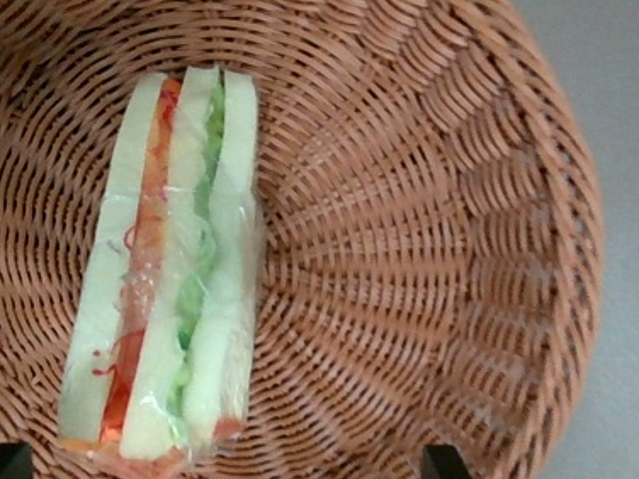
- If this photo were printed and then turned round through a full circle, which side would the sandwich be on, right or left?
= left
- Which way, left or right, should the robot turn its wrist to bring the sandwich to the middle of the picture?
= left
